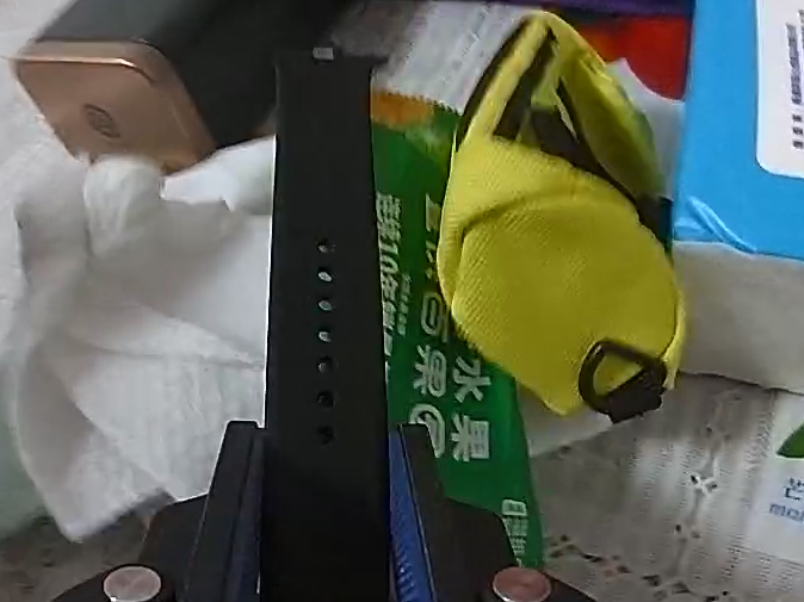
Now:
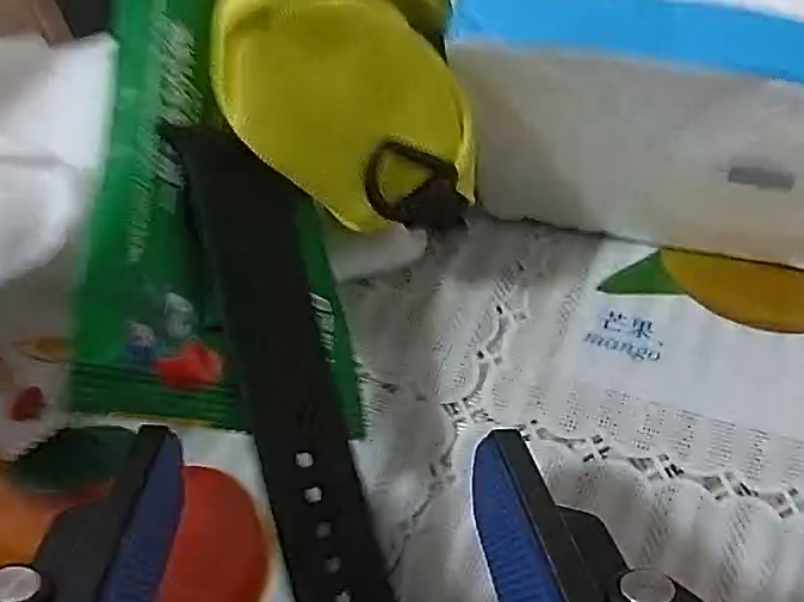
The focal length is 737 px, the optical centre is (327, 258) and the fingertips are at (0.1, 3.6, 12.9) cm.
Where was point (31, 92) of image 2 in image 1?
[224, 268]
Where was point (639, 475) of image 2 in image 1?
out of view
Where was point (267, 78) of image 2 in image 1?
[493, 274]
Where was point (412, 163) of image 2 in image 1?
[625, 361]
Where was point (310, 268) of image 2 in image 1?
[508, 443]
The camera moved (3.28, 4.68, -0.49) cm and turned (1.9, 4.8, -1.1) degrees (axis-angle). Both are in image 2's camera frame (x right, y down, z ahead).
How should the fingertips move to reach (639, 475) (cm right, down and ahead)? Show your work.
In image 1: out of view, so can't triangulate
Estimated depth ≈ 13.0 cm
Right of the camera ≈ 6.1 cm
Down from the camera ≈ 4.2 cm
From the fingertips = (right, down, depth) - fingertips = (6.1, 4.2, 13.0) - (0.1, 3.6, 12.9) = (6.0, 0.6, 0.1) cm
Between the fingers? no
